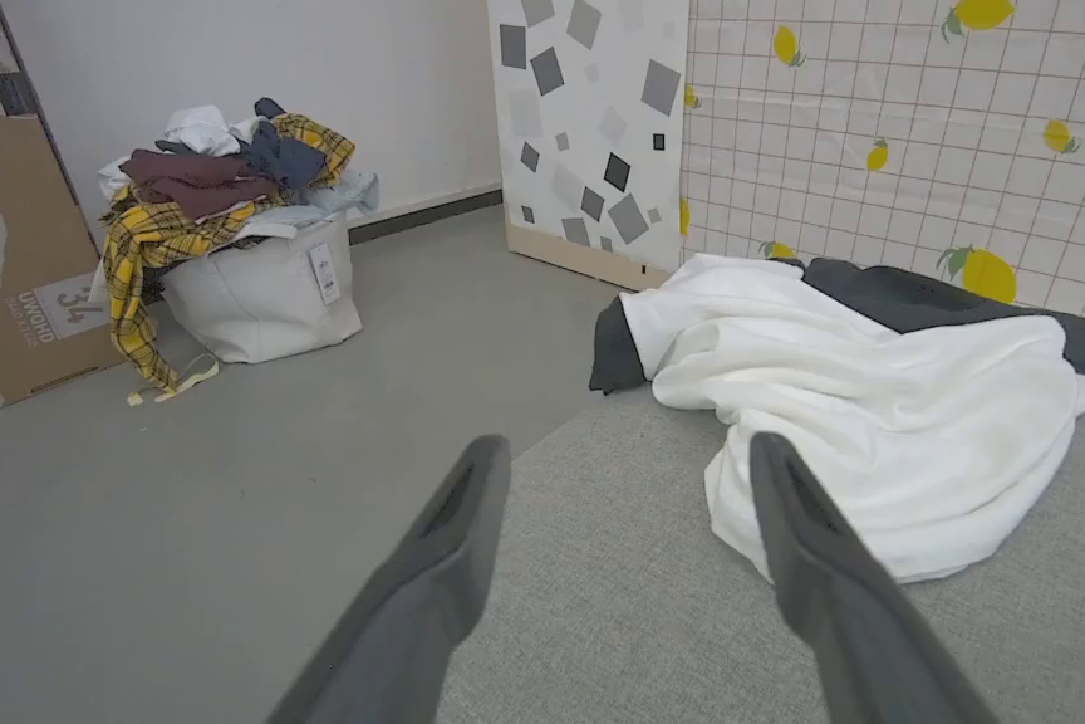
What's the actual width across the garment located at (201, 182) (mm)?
103 millimetres
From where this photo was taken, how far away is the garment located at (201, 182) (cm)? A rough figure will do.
101 centimetres
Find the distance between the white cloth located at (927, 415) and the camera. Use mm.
303 millimetres
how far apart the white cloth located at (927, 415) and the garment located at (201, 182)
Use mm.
1154 millimetres
